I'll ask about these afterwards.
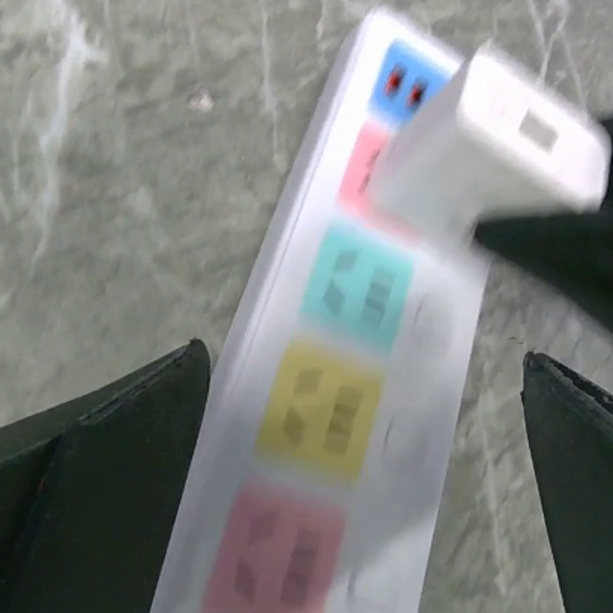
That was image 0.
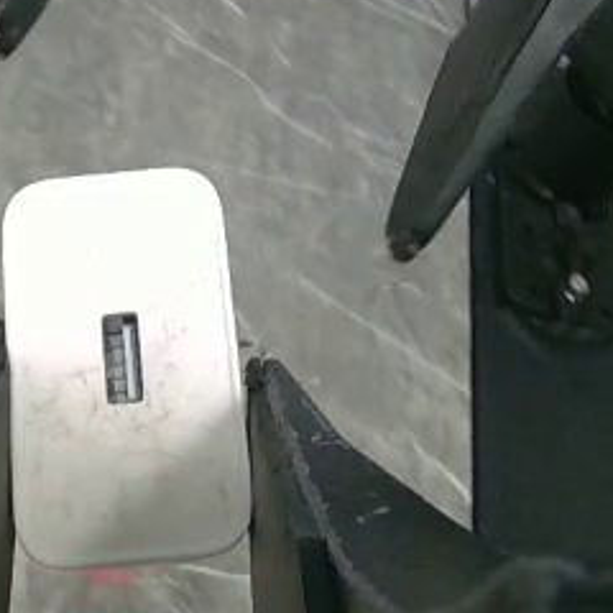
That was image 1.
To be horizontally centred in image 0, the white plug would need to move left.
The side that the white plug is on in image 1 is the left.
